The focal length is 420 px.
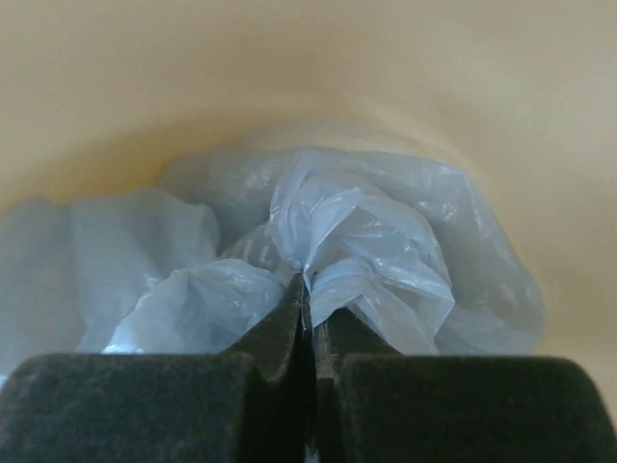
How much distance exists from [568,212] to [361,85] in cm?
12.6

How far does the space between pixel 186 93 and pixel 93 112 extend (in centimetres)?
5.4

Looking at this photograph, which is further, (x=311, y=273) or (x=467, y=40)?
(x=467, y=40)

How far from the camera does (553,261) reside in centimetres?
21.7

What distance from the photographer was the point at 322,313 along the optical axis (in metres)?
0.10

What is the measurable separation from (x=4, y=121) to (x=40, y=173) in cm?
3.5

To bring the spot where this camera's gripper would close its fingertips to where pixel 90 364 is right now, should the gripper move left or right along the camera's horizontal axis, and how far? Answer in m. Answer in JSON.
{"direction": "left", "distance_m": 0.019}

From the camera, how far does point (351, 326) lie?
9.4 cm

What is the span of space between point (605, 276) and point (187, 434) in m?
0.25

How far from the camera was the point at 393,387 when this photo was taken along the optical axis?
1.25 inches

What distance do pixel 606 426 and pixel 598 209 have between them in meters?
0.22

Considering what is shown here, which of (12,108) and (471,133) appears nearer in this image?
(471,133)

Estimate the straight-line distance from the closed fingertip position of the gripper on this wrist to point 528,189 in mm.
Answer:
136

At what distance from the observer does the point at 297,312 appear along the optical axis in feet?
0.34

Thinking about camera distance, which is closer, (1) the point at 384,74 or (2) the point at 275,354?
(2) the point at 275,354

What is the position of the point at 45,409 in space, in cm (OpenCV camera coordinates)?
(-2.0, 1.3, 3.1)

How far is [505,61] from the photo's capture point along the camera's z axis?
0.21 metres

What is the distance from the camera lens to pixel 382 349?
0.259 feet

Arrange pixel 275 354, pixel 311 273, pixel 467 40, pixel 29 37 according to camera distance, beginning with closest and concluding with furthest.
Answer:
1. pixel 275 354
2. pixel 311 273
3. pixel 467 40
4. pixel 29 37

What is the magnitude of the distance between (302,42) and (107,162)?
0.13 metres

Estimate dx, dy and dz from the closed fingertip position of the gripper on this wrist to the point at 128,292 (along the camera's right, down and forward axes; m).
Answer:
(-0.078, 0.009, 0.031)

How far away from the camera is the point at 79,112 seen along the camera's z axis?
233 mm

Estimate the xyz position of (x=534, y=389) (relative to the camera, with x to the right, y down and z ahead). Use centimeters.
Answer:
(1.7, 1.2, 3.2)

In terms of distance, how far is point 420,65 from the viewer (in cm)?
21.2

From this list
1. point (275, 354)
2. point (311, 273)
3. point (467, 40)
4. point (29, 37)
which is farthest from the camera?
point (29, 37)

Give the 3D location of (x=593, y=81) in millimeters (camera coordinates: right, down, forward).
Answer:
(142, -74, 205)

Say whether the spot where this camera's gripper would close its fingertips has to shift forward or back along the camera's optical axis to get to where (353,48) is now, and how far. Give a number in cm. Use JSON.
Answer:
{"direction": "forward", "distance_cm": 6.5}
